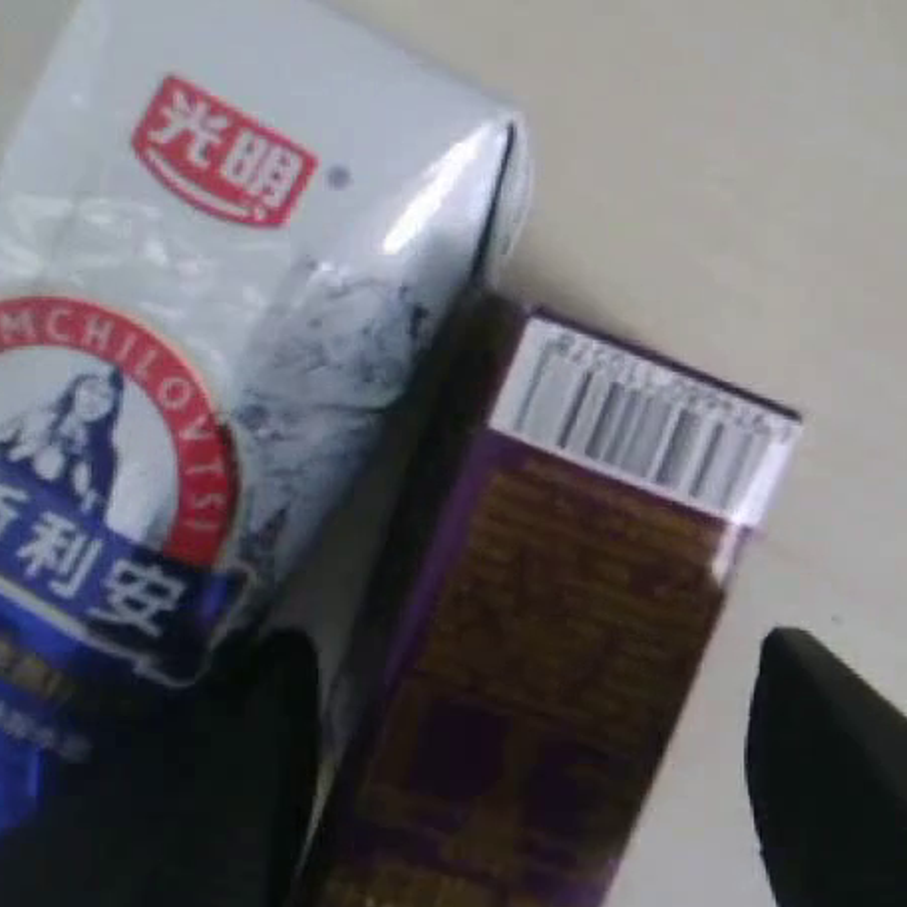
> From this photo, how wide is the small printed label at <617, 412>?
0.011 m.
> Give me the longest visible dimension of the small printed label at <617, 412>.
0.027 m.
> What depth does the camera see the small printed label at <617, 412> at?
0.090 m.
